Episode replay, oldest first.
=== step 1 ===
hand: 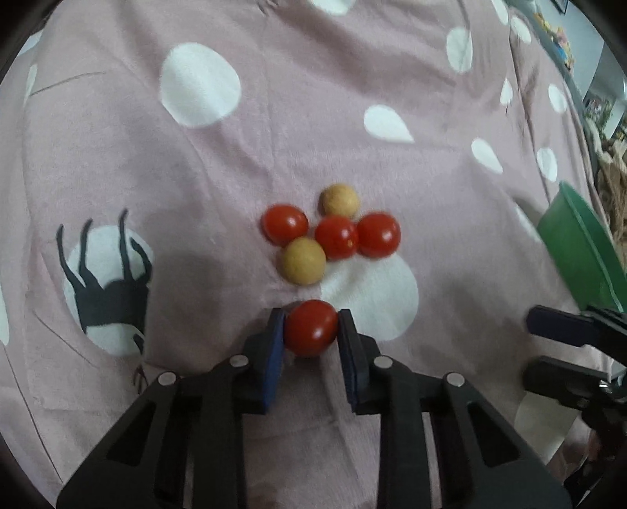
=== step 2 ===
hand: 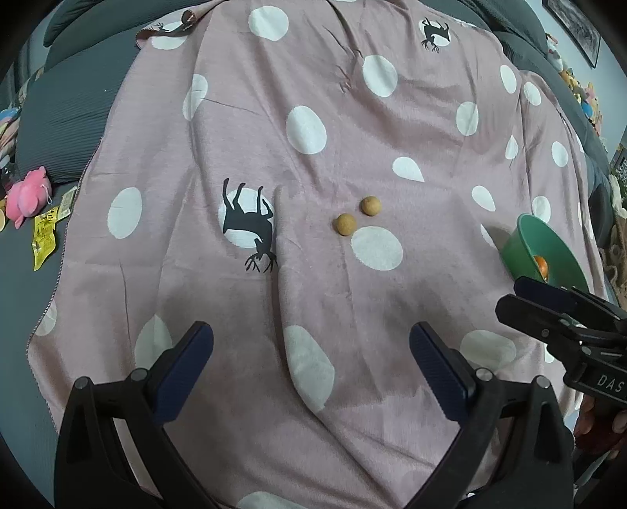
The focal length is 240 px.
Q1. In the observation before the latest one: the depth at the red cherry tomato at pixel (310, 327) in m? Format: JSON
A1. {"answer_m": 0.107}

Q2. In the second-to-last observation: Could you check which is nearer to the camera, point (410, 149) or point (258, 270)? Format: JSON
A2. {"answer": "point (258, 270)"}

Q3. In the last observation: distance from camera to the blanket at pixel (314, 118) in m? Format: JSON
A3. {"answer_m": 0.300}

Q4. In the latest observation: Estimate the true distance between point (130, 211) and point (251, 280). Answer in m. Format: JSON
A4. {"answer_m": 0.189}

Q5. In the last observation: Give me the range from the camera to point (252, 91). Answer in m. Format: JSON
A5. {"answer_m": 0.261}

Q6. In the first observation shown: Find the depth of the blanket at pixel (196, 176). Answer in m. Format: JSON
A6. {"answer_m": 0.126}

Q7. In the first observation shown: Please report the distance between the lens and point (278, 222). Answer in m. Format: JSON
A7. {"answer_m": 0.148}

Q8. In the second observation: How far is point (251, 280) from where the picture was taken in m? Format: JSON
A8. {"answer_m": 0.238}

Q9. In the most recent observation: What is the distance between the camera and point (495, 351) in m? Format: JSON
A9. {"answer_m": 0.180}

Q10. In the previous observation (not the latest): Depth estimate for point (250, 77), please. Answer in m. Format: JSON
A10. {"answer_m": 0.147}

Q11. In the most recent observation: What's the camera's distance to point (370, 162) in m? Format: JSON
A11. {"answer_m": 0.352}

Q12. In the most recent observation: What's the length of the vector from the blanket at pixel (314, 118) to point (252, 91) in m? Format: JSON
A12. {"answer_m": 0.095}

